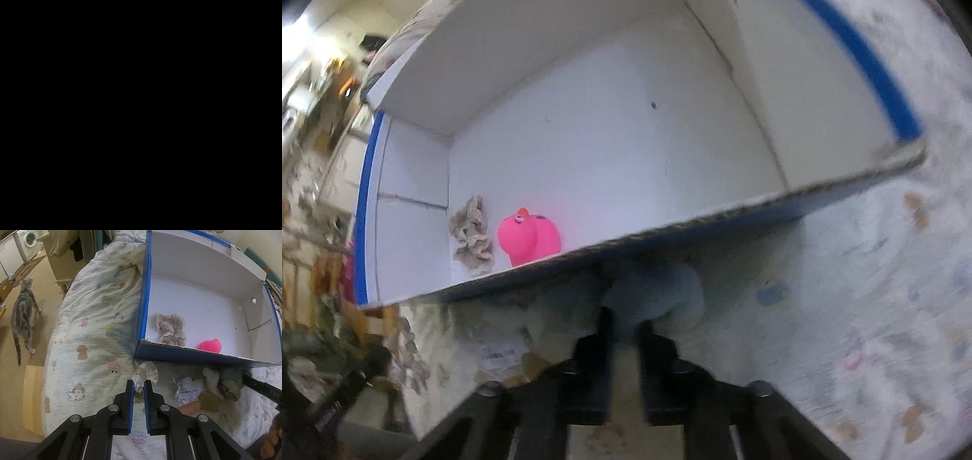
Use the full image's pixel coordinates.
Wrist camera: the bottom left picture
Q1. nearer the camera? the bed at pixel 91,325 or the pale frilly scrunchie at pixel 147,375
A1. It looks like the pale frilly scrunchie is nearer.

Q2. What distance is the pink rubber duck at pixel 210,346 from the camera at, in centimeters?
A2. Estimated at 21.2 centimeters.

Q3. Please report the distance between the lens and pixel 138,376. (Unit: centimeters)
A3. 14.0 centimeters from the camera.

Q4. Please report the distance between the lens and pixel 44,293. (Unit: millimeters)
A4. Around 879 millimeters.

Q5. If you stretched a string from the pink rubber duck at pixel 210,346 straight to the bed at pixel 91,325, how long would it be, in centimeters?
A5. ~23.3 centimeters

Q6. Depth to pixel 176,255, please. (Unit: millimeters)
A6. The depth is 218 millimeters.

